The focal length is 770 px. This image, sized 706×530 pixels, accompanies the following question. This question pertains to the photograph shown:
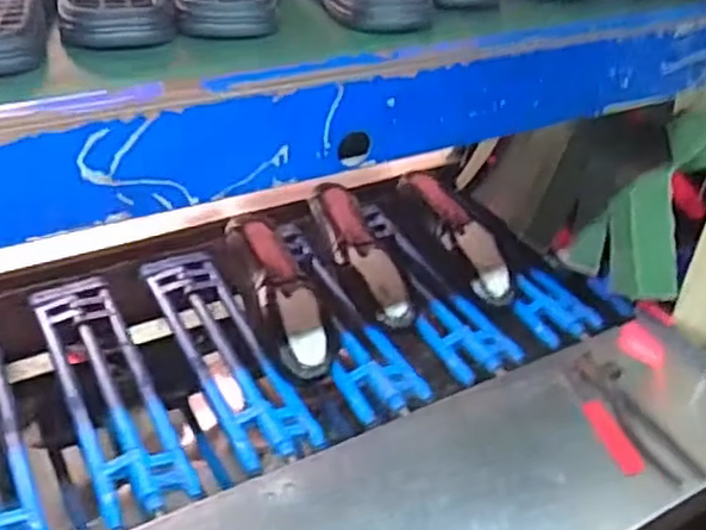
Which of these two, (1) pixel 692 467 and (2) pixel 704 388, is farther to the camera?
(2) pixel 704 388

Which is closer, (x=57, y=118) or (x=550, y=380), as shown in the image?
(x=57, y=118)

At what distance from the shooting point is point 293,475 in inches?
30.95

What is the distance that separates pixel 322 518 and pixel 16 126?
0.460 m

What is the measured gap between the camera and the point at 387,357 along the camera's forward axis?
0.988 m

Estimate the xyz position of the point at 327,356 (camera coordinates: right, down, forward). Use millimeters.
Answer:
(-27, 110, 935)

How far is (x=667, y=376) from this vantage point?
3.475 feet

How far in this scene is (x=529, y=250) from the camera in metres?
1.194

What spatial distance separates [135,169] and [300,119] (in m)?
0.119

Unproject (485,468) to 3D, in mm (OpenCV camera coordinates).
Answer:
(139, 209, 785)

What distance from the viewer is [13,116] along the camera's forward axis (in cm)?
46.2

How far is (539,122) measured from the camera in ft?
2.214

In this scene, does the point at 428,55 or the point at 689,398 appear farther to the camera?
the point at 689,398

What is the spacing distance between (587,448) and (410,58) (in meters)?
0.478

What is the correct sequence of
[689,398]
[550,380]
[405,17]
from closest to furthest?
[405,17], [550,380], [689,398]

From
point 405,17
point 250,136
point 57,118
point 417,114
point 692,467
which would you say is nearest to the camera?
point 57,118

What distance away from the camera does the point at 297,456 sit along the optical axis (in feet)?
2.778

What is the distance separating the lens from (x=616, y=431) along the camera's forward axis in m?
0.832

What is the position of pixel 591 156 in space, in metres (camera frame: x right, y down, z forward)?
(0.335, -0.152, 1.044)

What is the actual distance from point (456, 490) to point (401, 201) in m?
0.551

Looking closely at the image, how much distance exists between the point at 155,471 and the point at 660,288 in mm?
652

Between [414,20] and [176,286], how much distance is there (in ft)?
1.883

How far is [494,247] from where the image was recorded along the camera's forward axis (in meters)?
1.124
